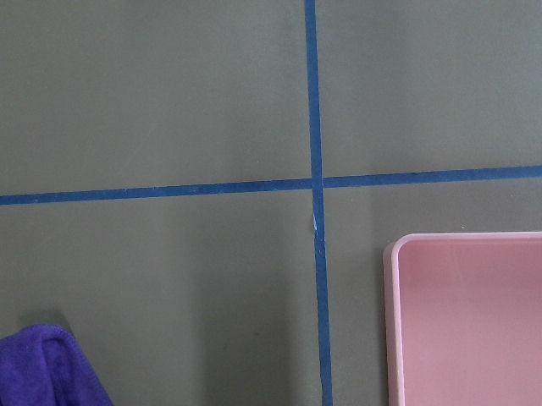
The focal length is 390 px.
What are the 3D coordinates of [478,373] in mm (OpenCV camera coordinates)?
(178, 148, 336)

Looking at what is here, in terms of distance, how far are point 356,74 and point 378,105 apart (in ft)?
0.12

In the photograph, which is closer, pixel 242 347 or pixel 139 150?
pixel 242 347

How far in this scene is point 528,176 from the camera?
0.35 m

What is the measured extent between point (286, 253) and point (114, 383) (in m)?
0.21

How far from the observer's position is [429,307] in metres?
0.35

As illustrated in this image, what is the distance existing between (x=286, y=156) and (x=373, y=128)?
0.09 metres

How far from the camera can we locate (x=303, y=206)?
372mm

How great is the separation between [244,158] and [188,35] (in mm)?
140

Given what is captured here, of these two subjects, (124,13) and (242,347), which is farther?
(124,13)

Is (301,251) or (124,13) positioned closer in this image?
(301,251)

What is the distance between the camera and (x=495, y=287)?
1.114 feet

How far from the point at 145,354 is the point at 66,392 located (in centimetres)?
8.5

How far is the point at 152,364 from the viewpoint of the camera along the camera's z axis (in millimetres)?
382

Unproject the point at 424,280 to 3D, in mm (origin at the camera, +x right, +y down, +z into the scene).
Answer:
(136, 70, 349)

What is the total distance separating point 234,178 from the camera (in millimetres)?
382

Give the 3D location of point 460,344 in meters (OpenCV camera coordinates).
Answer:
(0.164, 0.125, 0.340)

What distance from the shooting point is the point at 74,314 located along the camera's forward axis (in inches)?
15.56

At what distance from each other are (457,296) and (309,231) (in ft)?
0.46

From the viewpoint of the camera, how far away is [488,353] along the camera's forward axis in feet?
1.10

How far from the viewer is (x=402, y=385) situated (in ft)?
0.83
